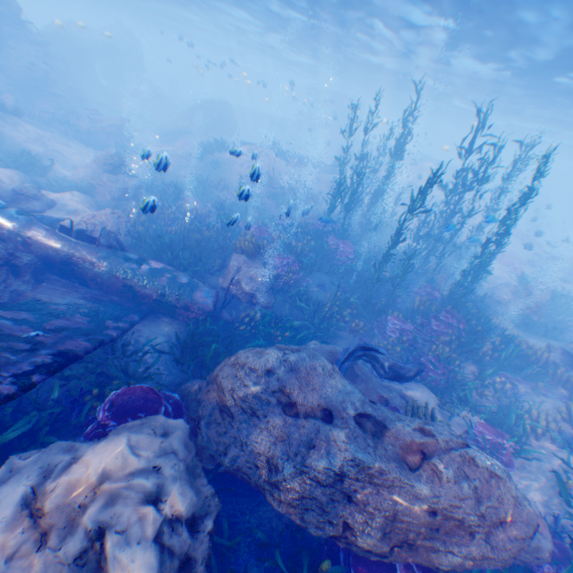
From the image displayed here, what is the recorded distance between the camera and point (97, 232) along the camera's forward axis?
10.2 meters

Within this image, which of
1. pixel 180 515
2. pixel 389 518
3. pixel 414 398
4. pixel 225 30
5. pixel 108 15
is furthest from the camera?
pixel 108 15

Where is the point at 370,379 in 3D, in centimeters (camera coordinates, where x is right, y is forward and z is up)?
(245, 840, -272)

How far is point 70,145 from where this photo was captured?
18281 mm

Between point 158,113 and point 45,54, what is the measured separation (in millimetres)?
15687

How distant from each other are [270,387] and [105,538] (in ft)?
10.1

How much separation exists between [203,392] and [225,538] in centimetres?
248

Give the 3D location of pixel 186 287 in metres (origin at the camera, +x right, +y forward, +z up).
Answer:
(-3.05, 8.76, -0.04)

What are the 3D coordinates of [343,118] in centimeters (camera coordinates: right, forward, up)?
(855, 4309, 2525)

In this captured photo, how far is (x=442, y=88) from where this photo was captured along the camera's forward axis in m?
29.5

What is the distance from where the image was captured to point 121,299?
855 centimetres

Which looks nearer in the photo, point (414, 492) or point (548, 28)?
point (414, 492)

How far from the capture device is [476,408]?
9242 mm

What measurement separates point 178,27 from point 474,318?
5123 cm

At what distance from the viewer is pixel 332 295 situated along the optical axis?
12.6 m

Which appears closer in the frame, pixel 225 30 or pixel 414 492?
pixel 414 492

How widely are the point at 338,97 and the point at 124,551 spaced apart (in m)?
51.4

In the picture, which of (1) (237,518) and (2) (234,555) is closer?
(2) (234,555)

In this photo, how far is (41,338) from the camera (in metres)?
5.36

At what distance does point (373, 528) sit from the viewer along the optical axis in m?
4.48

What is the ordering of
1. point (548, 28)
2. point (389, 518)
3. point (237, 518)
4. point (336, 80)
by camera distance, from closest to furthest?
point (389, 518) → point (237, 518) → point (548, 28) → point (336, 80)

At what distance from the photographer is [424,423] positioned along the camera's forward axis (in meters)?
5.47

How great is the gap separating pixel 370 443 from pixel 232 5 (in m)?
32.8
